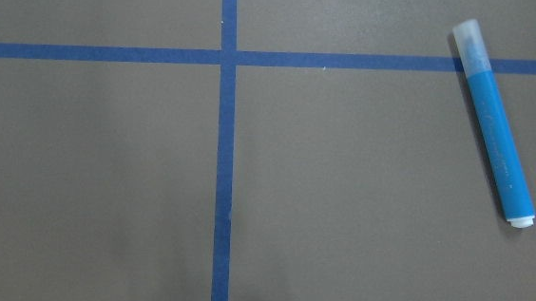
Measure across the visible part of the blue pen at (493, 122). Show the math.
Actual span ≈ 13.3 cm
Endpoints: (465, 21), (523, 227)
Span in the image = sqrt((523 - 465)^2 + (227 - 21)^2) = 214 px
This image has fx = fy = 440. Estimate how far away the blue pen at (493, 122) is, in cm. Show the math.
Distance from the camera = focal length * actual span / span in the image = 440 * 13.3 / 214 = 27.3 cm
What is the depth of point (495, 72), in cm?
29.1
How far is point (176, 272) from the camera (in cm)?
26.4
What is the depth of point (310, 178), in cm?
27.6
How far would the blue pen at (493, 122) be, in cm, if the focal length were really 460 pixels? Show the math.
Distance from the camera = focal length * actual span / span in the image = 460 * 13.3 / 214 = 28.6 cm
